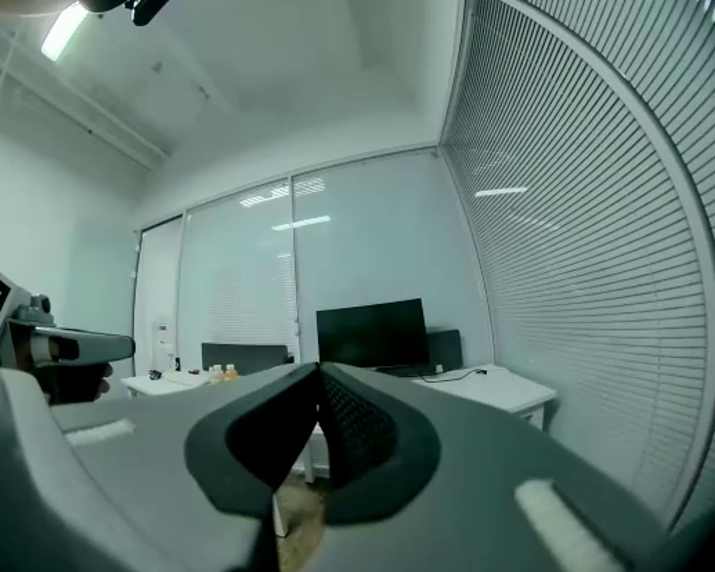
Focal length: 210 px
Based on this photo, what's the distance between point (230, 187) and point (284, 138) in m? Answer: Looks like 0.73 m.
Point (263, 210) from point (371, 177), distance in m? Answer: Close to 0.96 m.
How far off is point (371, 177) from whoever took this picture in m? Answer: It's about 1.55 m away.
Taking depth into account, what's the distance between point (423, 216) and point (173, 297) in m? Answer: That's roughly 2.45 m.
